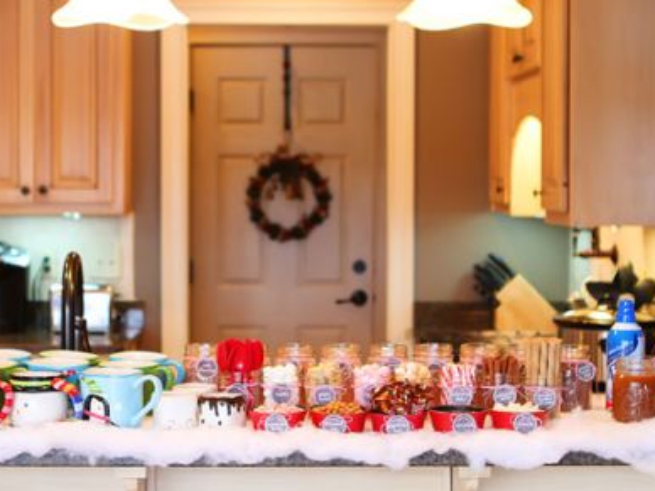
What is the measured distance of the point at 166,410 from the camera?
2381 millimetres

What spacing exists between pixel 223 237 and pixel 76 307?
2715mm

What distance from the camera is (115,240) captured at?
5.41 meters

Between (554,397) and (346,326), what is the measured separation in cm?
326

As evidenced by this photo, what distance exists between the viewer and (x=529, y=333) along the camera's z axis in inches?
185

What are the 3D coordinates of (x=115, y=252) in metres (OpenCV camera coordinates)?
(-0.92, 0.03, 5.41)

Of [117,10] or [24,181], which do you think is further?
[24,181]

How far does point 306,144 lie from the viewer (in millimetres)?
5707

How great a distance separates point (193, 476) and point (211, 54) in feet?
11.3

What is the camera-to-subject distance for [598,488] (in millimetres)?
2486

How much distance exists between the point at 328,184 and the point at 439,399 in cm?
324

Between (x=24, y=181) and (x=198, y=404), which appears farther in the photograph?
(x=24, y=181)

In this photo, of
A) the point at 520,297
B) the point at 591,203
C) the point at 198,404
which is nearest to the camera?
the point at 198,404

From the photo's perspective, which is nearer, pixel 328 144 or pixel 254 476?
pixel 254 476

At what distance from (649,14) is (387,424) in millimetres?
2116

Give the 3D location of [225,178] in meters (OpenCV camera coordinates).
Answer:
(-0.46, -0.31, 5.69)

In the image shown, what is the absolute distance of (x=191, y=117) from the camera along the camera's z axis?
222 inches

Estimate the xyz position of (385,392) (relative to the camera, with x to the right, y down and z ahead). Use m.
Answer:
(0.11, 0.28, 2.41)

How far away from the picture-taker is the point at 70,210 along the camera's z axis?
509cm

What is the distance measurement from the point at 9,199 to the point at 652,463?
11.2 ft

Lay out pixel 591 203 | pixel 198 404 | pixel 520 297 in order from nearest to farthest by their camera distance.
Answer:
pixel 198 404
pixel 591 203
pixel 520 297

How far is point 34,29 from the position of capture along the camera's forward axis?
199 inches

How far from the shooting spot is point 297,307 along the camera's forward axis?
5.71 meters
